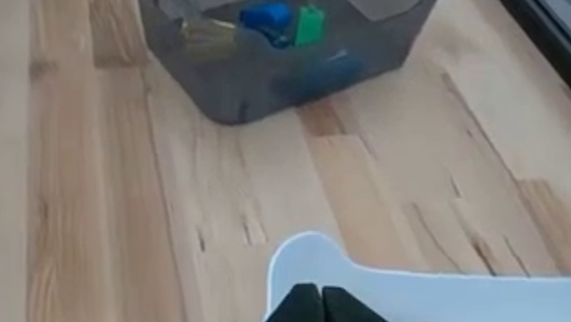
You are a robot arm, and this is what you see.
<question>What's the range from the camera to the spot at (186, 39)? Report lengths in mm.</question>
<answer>376 mm.</answer>
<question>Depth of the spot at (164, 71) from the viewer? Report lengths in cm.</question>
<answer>42.4 cm.</answer>
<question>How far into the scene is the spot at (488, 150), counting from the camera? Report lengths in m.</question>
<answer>0.416 m.</answer>
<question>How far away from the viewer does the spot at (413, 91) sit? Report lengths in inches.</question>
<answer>17.6 in.</answer>
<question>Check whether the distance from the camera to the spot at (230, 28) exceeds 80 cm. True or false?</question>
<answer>False.</answer>
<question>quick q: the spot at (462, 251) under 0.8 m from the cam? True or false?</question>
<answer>True.</answer>
